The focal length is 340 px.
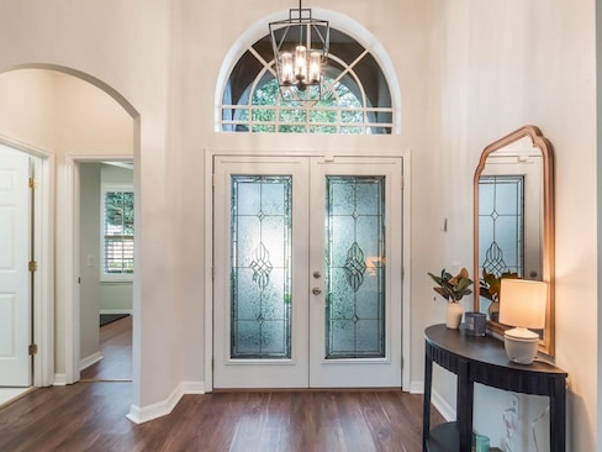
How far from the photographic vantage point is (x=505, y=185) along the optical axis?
2.11 meters

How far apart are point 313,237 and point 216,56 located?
1.94m

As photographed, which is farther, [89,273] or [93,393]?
[89,273]

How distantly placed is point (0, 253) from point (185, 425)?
2.42 metres

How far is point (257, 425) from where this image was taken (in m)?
2.56

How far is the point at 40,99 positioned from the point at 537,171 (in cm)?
403

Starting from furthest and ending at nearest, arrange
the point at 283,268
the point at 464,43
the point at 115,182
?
the point at 115,182 > the point at 283,268 > the point at 464,43

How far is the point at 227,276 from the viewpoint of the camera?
3216 mm

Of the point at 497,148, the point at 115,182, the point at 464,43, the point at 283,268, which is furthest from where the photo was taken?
the point at 115,182

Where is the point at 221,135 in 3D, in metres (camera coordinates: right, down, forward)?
(-0.75, -0.84, 3.28)

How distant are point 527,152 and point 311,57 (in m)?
1.54

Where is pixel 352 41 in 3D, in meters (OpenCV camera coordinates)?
(0.52, -1.86, 3.58)

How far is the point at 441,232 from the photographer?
2972 mm

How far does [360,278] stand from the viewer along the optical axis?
3287 millimetres

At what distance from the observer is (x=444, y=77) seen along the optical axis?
9.86 ft

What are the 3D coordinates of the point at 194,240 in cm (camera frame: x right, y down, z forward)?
(-100, 14, 320)

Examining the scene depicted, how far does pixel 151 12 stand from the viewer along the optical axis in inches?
116

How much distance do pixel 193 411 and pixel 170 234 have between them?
59.7 inches

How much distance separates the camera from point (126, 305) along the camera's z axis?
21.8ft

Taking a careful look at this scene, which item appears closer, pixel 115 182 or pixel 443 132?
pixel 443 132

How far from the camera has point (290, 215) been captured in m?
3.29

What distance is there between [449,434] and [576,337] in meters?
1.19

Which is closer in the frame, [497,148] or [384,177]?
[497,148]
